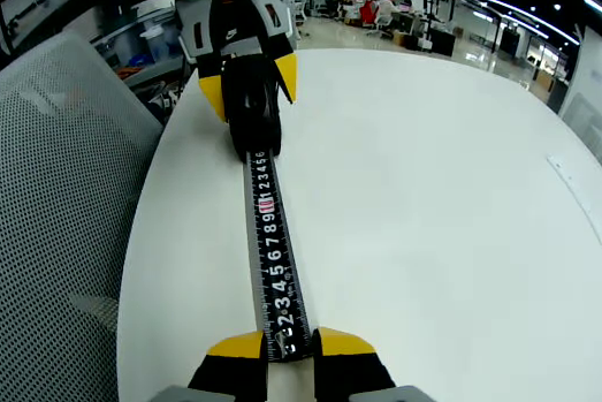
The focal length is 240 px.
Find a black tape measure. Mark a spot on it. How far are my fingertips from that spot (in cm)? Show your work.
Where the fingertips would meet: pixel (300, 328), depth ≈ 12.5 cm
Black tape measure: pixel (287, 330), depth ≈ 11.3 cm
Ahead = object depth − fingertip depth = 11.3 − 12.5 = -1.2 cm
Right of the fingertips ≈ -0.7 cm
Down from the fingertips ≈ -0.5 cm
Straight-line distance = √(ahead² + right² + down²) = √((-1.2)² + (-0.7)² + (-0.5)²) = 1.5 cm
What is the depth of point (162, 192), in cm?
20.0
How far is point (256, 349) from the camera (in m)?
0.086
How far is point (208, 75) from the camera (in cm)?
18.0
